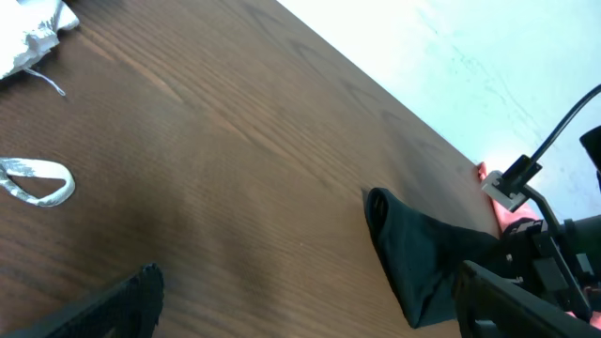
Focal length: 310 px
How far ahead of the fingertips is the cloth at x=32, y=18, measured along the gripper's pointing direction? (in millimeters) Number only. 135
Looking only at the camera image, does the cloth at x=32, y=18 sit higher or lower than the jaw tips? higher
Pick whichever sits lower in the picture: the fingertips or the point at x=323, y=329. the point at x=323, y=329
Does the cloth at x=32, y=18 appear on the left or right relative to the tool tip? left
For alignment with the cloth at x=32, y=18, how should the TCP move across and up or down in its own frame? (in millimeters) left: 165, then up: 74
